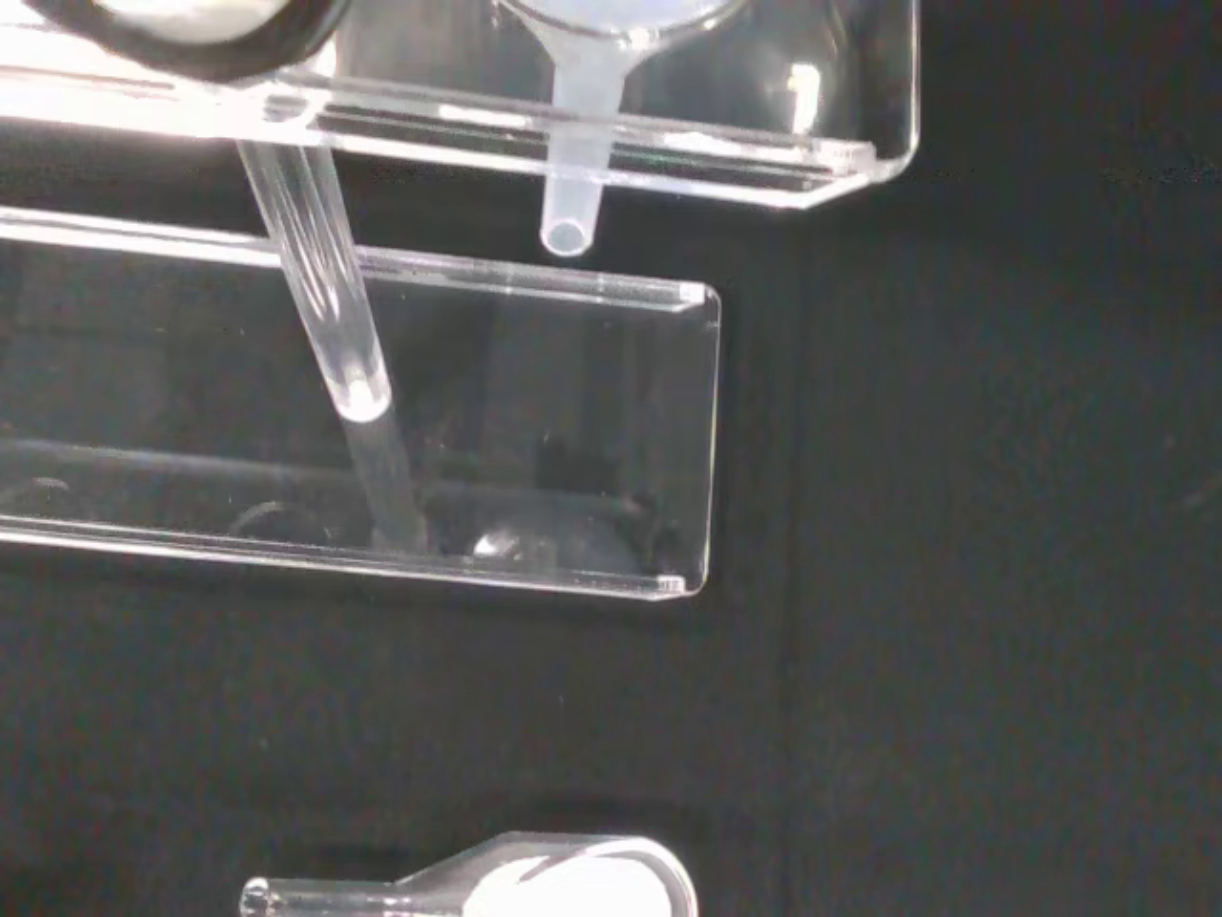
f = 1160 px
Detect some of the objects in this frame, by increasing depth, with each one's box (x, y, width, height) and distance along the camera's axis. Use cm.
- white plastic funnel: [506, 0, 239, 256], 15.5 cm
- clear acrylic rack: [0, 0, 918, 598], 33.0 cm

